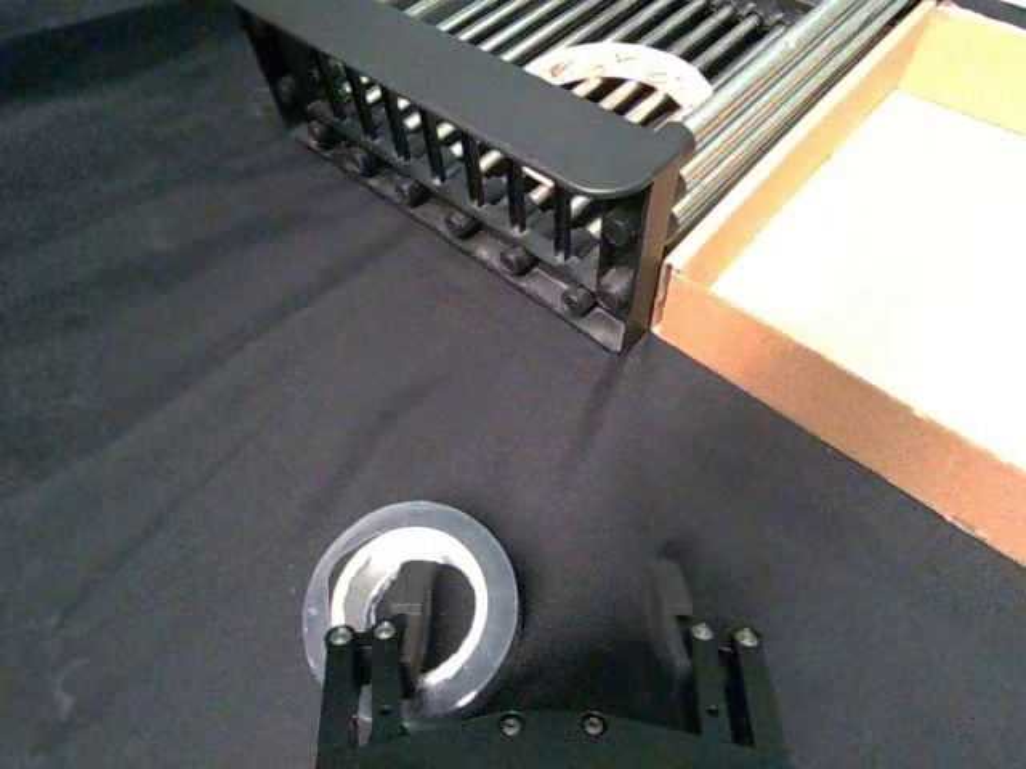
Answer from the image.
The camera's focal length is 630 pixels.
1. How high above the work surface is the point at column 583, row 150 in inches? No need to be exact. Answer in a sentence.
Measured up from the work surface, the point at column 583, row 150 is at 3 in.
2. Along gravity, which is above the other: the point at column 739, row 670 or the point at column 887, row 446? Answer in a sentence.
Of the point at column 739, row 670 and the point at column 887, row 446, the point at column 739, row 670 is higher.
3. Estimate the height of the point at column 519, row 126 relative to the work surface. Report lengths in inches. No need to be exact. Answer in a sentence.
Measured up from the work surface, the point at column 519, row 126 is at 3 in.
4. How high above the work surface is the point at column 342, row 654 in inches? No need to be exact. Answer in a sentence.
The point at column 342, row 654 is 2 in above the work surface.
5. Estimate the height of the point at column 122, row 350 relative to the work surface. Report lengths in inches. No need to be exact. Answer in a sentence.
Relative to the work surface, the height of the point at column 122, row 350 is 0 in.
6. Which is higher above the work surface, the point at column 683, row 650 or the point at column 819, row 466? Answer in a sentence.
The one that's higher is the point at column 683, row 650.
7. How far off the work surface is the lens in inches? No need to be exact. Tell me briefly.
The lens's height over the work surface is 8 in.
